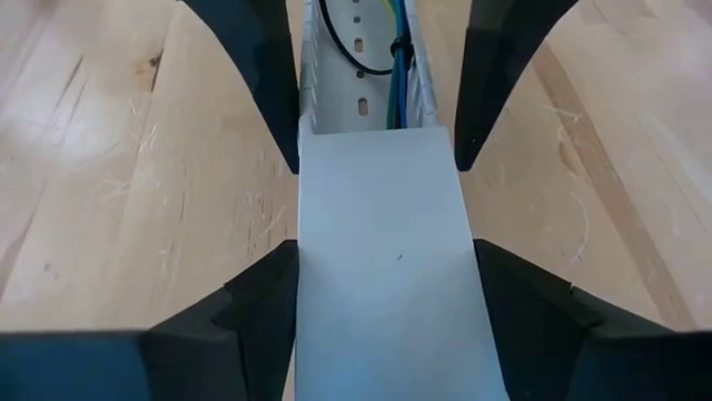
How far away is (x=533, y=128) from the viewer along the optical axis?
0.18 metres

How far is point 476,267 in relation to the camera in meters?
0.10

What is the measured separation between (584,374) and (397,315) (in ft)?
0.13

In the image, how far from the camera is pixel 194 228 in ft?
0.54

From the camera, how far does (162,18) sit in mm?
248

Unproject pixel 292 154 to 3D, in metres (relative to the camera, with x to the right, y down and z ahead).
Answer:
(-0.022, -0.017, 0.128)

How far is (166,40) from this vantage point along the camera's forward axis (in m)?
0.23

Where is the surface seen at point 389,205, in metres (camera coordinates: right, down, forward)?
(0.010, 0.001, 0.104)

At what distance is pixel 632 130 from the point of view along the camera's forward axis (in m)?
0.17

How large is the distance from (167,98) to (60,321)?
125 mm

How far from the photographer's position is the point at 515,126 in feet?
0.59

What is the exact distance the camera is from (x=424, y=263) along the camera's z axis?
0.312 ft

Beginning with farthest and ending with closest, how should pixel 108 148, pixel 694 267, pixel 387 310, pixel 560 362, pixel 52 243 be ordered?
pixel 108 148 > pixel 52 243 > pixel 694 267 > pixel 387 310 > pixel 560 362

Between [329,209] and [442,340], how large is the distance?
4.5cm

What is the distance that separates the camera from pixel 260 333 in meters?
0.07

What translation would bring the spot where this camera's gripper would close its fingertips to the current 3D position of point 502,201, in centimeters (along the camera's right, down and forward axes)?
(5.5, -1.9, 5.1)

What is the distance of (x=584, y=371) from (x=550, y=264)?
0.304 feet

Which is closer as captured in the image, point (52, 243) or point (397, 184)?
point (397, 184)

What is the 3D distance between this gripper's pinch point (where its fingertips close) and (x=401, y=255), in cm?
1.4

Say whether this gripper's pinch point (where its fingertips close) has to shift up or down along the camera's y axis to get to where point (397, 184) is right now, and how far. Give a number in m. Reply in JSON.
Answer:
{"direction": "up", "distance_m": 0.024}

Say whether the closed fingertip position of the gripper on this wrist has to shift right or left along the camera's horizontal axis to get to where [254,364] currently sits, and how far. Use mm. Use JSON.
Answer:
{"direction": "left", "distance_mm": 28}

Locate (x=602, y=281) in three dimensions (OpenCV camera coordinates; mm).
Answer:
(96, 31, 139)

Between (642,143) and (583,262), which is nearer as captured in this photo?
(583,262)

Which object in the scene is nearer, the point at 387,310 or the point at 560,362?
the point at 560,362

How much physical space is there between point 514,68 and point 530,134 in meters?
0.08

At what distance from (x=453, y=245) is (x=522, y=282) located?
2.3 cm

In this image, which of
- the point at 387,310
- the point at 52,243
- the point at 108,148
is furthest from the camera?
the point at 108,148
